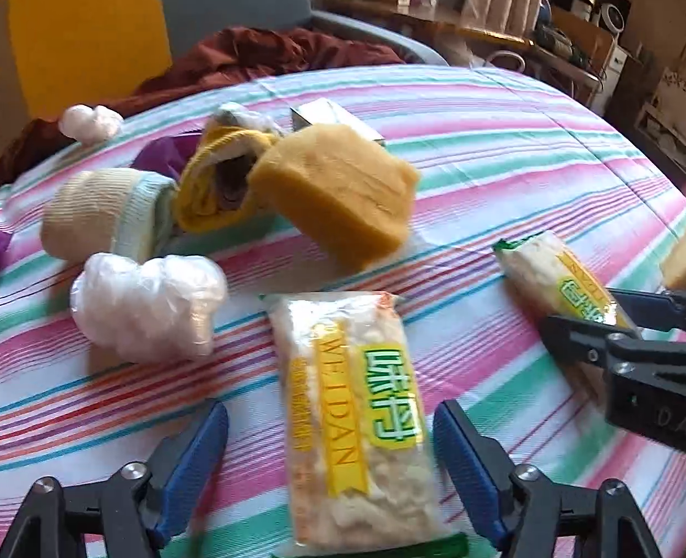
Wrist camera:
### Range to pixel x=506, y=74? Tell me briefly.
It's about 17.8 inches away.

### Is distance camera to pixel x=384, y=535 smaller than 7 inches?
Yes

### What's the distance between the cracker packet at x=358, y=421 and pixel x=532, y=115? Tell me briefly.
Approximately 16.6 inches.

